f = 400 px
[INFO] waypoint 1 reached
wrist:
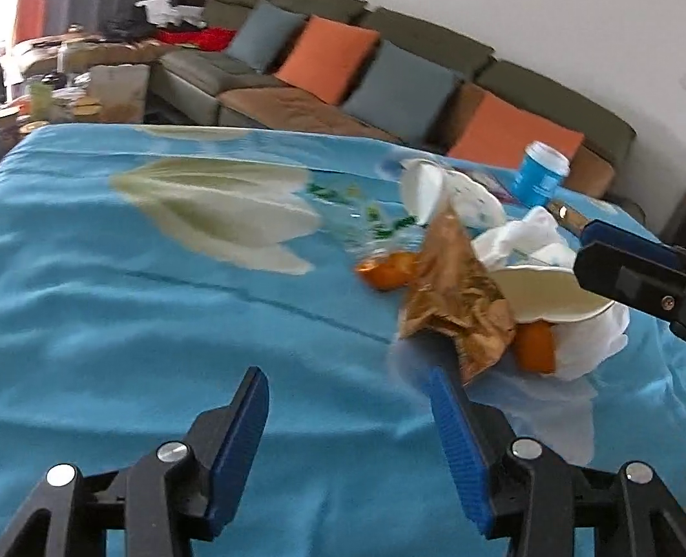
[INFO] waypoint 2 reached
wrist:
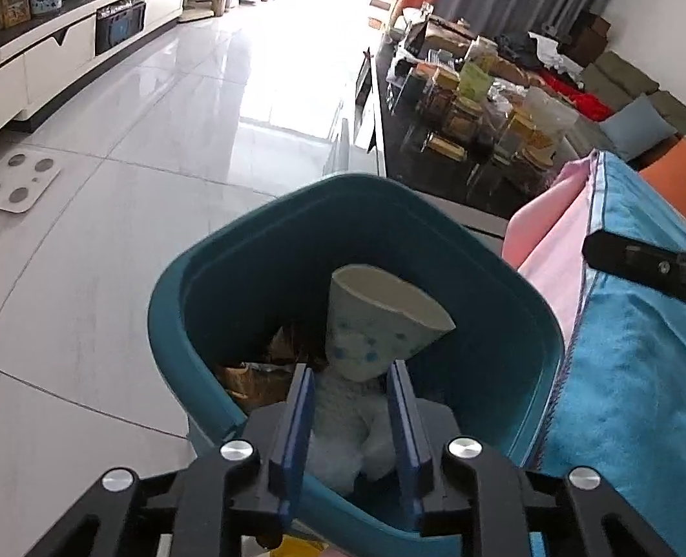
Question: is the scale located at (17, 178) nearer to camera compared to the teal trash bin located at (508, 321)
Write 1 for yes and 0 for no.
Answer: 0

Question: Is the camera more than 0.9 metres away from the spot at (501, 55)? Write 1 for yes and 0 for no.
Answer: 1

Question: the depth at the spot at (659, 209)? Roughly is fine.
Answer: 0.32 metres

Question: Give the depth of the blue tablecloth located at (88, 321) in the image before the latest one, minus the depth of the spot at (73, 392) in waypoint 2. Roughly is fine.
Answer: -0.50 metres

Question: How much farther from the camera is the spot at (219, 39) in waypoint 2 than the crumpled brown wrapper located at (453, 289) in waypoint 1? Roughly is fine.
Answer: 1.84 metres

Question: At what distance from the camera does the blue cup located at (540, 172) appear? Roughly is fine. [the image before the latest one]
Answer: 0.42 metres

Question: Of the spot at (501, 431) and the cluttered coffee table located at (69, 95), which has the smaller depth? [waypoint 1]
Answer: the spot at (501, 431)

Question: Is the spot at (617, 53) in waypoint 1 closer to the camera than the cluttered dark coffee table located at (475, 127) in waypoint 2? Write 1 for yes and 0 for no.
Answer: 0

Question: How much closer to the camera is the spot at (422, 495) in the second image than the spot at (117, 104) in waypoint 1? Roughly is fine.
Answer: 0.75 metres

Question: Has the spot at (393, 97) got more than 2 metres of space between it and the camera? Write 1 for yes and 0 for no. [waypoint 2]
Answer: 0

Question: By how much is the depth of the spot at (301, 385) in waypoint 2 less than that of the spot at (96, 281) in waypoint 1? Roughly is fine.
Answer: 0.07 metres

